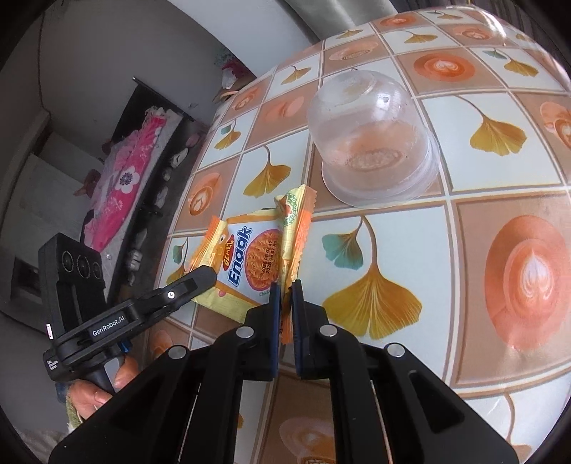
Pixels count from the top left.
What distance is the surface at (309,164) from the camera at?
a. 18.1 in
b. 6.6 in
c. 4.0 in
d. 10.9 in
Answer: b.
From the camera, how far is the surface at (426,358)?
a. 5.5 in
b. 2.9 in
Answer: b.
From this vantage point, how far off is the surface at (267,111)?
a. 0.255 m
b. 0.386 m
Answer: a.
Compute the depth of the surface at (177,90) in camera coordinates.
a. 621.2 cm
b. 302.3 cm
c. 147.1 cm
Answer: c.
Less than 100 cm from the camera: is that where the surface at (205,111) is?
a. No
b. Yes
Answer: a.
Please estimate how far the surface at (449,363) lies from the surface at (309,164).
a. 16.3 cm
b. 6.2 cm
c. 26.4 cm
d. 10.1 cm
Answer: a.
